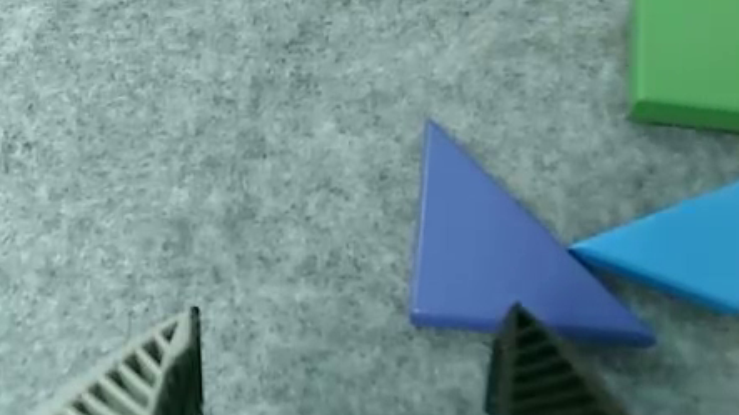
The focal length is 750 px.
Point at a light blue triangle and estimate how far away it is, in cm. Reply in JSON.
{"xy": [701, 240], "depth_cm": 13.5}
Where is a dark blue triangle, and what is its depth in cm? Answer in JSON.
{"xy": [484, 252], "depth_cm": 14.0}
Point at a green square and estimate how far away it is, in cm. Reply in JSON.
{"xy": [721, 54], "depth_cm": 14.8}
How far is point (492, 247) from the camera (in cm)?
14.0
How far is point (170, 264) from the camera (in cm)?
16.2
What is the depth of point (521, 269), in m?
0.138
